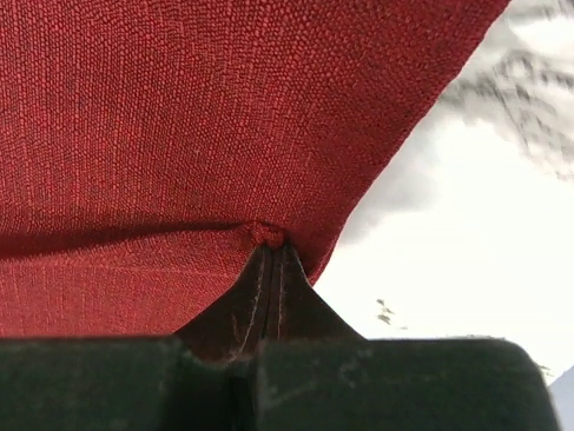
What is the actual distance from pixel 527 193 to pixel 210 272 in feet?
0.328

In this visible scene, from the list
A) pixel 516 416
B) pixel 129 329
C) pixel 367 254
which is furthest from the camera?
pixel 129 329

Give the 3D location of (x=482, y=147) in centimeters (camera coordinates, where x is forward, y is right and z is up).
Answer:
(12.0, 5.2, 1.8)

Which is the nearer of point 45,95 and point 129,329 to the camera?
point 45,95

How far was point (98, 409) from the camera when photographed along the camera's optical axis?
3.2cm

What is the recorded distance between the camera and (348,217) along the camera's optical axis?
0.452ft

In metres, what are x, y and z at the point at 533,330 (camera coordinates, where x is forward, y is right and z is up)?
(0.173, 0.093, -0.043)

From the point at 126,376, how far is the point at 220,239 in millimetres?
113

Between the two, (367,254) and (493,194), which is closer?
(493,194)

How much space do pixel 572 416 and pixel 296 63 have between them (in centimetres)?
21.4

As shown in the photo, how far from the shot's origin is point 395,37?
100mm

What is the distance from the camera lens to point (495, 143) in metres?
0.119

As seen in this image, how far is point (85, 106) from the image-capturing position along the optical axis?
0.390ft

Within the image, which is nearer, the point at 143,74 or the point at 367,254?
the point at 143,74

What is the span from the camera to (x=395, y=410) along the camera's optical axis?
0.102ft

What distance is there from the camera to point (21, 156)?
0.429ft

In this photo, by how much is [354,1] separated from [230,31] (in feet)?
0.092

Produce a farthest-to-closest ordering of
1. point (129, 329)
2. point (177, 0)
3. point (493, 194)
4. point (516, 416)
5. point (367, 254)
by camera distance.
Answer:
1. point (129, 329)
2. point (367, 254)
3. point (493, 194)
4. point (177, 0)
5. point (516, 416)

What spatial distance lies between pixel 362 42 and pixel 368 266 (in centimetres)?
7.8

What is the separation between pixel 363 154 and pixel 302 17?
0.039m

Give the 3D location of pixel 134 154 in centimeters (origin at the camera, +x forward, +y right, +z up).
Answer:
(12.8, -4.2, 1.7)

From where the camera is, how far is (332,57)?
10.4 centimetres

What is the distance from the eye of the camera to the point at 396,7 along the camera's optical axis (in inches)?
3.77
